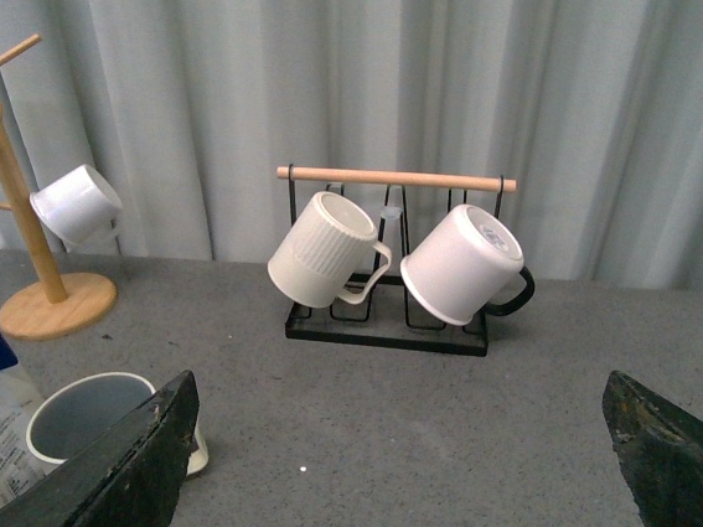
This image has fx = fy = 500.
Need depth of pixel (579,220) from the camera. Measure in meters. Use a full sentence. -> Pixel (579,220) has a depth from the camera of 0.640 m.
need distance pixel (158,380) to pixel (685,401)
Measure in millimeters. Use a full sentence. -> The real-world distance between pixel (158,380) and pixel (685,401) is approximately 525 mm.
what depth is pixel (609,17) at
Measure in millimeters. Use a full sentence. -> The estimated depth of pixel (609,17) from the camera is 530 mm.
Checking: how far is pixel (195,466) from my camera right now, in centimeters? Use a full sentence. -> The z-distance from the camera to pixel (195,466) is 39.5 cm.
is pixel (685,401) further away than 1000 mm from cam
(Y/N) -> N
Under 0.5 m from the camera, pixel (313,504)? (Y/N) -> Y
